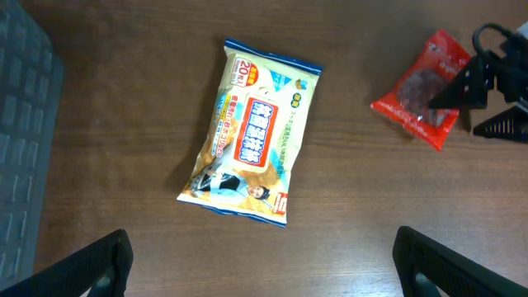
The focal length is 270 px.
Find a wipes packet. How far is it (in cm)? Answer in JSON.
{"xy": [237, 186], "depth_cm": 32.1}
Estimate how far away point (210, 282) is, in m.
0.336
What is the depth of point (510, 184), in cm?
41.4
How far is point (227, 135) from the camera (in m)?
0.330
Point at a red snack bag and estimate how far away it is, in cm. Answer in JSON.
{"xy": [444, 58], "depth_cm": 39.6}
